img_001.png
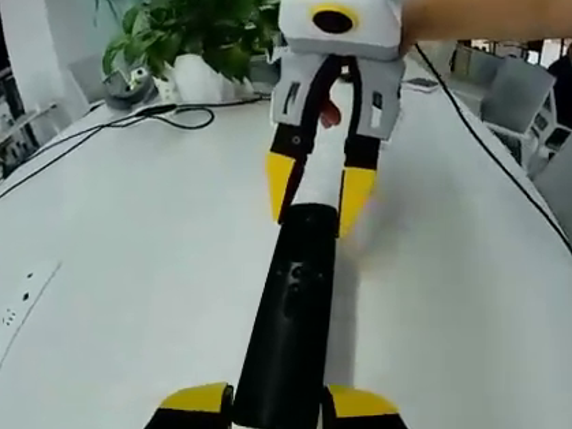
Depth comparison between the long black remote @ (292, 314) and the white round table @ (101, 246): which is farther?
The white round table

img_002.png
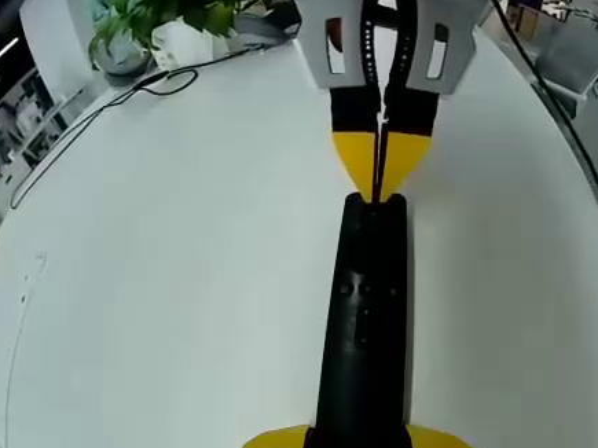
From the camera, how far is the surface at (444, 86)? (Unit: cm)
10.9 centimetres

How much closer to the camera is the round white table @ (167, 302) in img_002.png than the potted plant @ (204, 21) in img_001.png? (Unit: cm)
24.2 centimetres

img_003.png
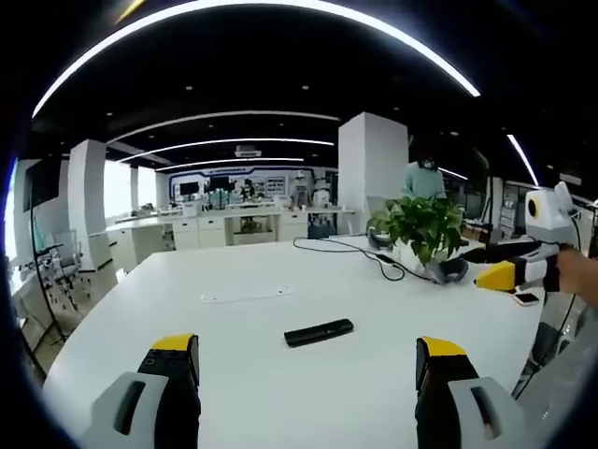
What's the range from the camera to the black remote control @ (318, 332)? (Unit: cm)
38.2 centimetres

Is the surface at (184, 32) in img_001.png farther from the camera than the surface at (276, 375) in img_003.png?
Yes

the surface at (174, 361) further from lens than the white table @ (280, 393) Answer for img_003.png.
No

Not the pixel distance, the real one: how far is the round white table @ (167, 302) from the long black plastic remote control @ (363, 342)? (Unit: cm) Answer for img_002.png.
13.0 centimetres

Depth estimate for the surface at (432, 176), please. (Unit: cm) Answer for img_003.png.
147.7 centimetres

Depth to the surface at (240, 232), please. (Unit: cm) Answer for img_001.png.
26.0 centimetres

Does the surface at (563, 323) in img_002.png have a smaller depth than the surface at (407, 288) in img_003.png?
Yes

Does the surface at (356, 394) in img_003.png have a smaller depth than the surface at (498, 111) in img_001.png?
Yes

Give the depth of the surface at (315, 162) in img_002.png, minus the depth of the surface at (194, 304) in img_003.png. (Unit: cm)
-24.9 centimetres

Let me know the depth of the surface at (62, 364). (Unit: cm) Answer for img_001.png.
15.7 centimetres

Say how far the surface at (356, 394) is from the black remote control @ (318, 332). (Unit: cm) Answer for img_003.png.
16.5 centimetres

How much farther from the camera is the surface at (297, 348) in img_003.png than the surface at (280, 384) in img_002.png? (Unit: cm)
21.8 centimetres

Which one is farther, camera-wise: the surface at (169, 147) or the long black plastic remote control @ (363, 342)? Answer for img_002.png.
The surface at (169, 147)

